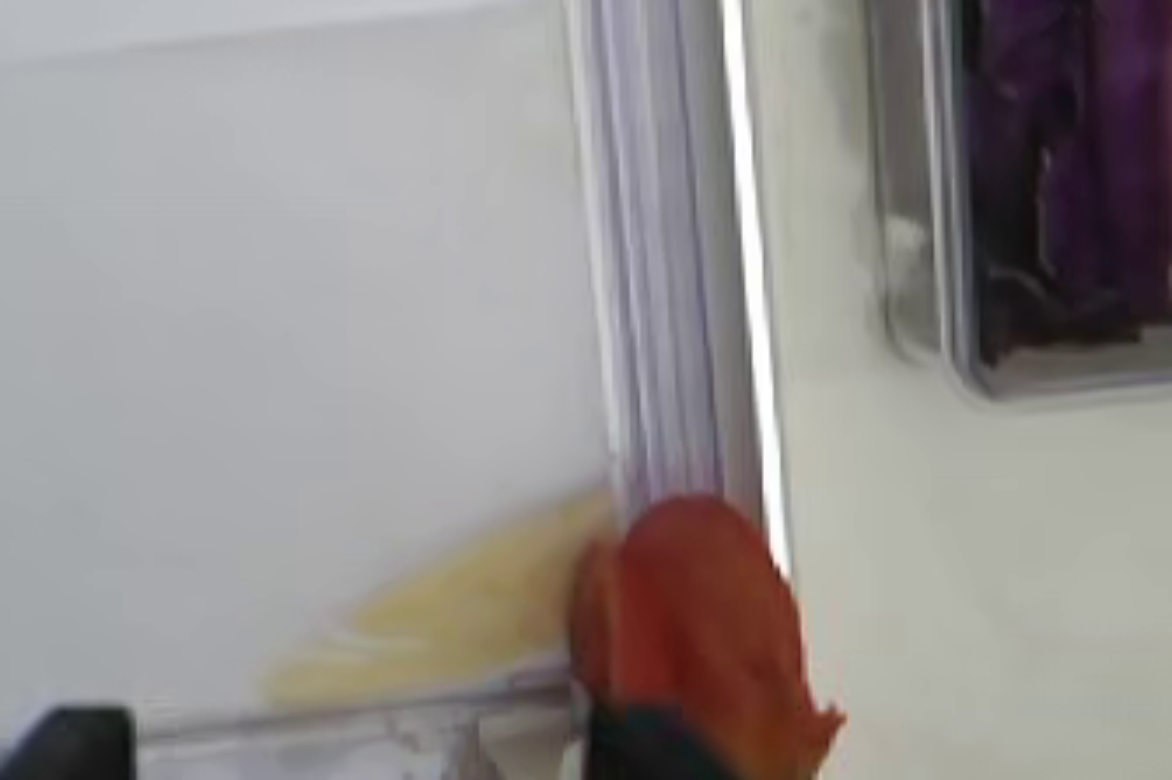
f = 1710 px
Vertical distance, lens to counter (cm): 32.6
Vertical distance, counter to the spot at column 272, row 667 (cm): 0.0
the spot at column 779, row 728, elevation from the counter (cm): 5.1
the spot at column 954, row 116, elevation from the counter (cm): 2.9
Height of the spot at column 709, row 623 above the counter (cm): 4.3
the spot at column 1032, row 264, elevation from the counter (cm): 2.8
